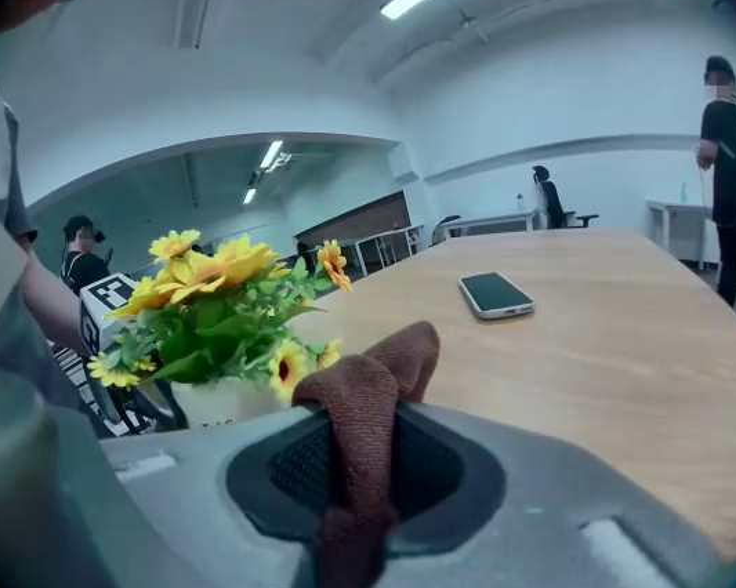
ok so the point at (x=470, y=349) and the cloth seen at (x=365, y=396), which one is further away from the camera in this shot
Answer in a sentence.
Of the point at (x=470, y=349) and the cloth seen at (x=365, y=396), the more distant from the viewpoint is the point at (x=470, y=349).
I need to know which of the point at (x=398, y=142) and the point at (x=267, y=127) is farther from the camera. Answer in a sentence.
Of the pair the point at (x=398, y=142) and the point at (x=267, y=127), the one farther out is the point at (x=398, y=142).
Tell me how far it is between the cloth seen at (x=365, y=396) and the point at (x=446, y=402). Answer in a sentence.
Going straight from the cloth seen at (x=365, y=396) to the point at (x=446, y=402) covers 0.116 metres.
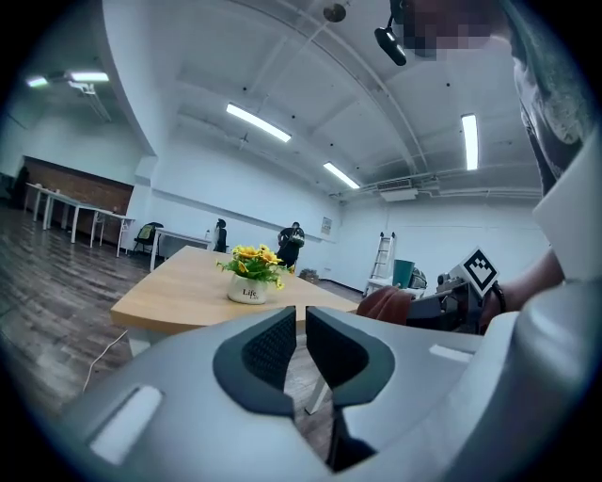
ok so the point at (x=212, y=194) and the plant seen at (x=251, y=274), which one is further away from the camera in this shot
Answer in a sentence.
Of the point at (x=212, y=194) and the plant seen at (x=251, y=274), the more distant from the viewpoint is the point at (x=212, y=194).
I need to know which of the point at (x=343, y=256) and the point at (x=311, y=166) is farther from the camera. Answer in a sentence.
Of the pair the point at (x=343, y=256) and the point at (x=311, y=166), the one farther out is the point at (x=343, y=256).
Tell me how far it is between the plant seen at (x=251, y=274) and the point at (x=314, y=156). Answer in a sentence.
Going straight from the plant seen at (x=251, y=274) to the point at (x=314, y=156) covers 3.730 metres.
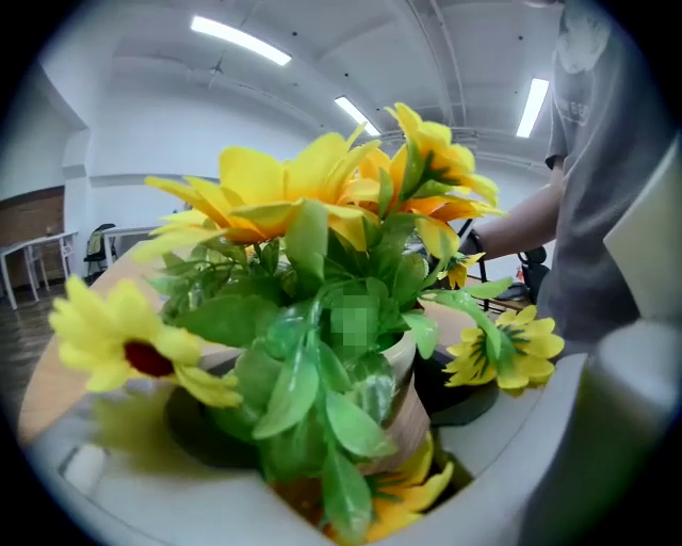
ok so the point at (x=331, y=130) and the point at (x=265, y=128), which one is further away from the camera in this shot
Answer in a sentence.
Of the point at (x=331, y=130) and the point at (x=265, y=128), the more distant from the viewpoint is the point at (x=331, y=130).
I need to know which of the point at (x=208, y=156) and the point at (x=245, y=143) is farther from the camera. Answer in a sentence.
Of the pair the point at (x=208, y=156) and the point at (x=245, y=143), the one farther out is the point at (x=245, y=143).
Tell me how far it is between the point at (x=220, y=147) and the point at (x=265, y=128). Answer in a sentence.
Going straight from the point at (x=220, y=147) to the point at (x=265, y=128) covers 0.956 metres.
